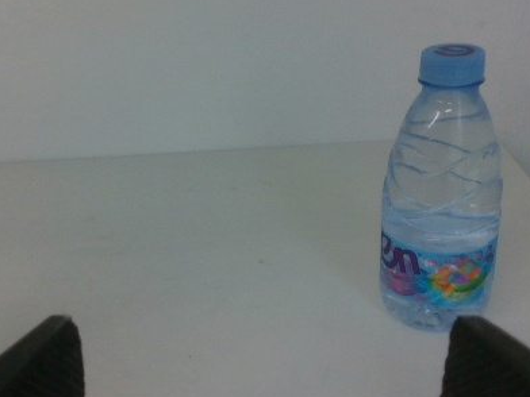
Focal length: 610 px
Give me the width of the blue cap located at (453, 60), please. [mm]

The blue cap located at (453, 60): about 31 millimetres.

